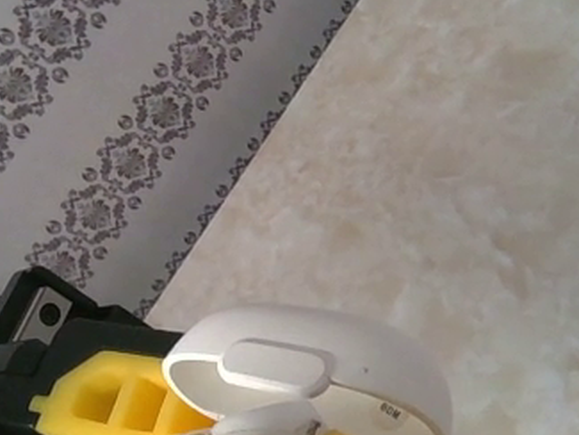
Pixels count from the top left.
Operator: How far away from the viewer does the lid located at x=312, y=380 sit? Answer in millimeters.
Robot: 95 millimetres
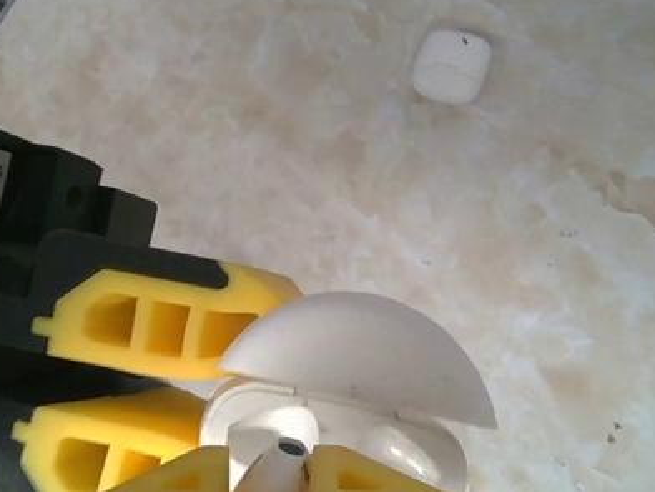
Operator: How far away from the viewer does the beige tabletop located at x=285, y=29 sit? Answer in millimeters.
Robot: 476 millimetres
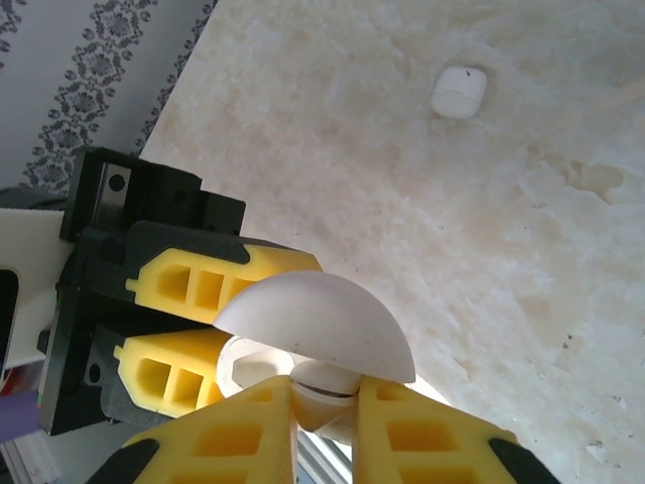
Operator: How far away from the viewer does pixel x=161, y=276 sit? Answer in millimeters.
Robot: 118 millimetres
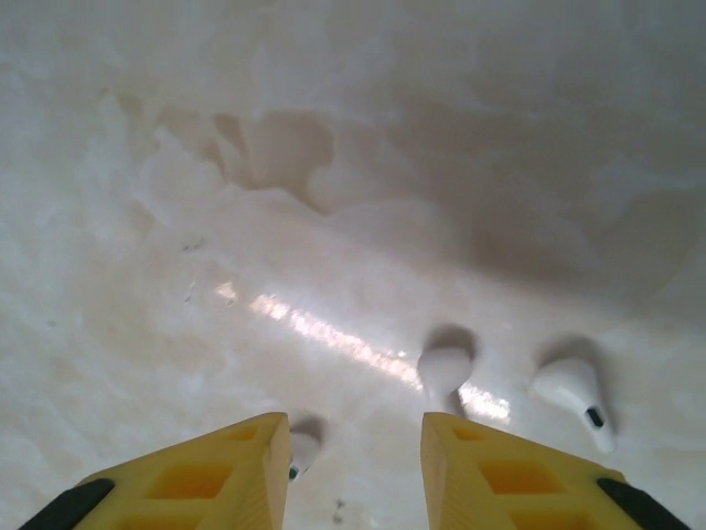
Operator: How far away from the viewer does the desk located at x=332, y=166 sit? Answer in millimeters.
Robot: 128 millimetres
